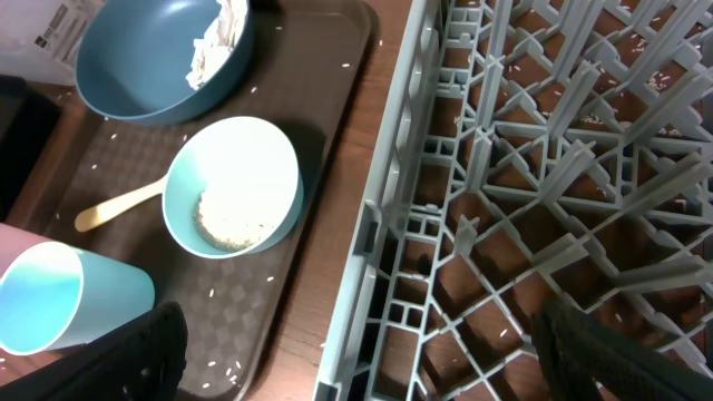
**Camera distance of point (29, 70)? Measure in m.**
Around 0.428m.

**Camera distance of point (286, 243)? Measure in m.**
Roughly 0.310m from the viewpoint.

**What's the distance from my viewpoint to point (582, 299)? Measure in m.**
It's roughly 0.248m from the lens.

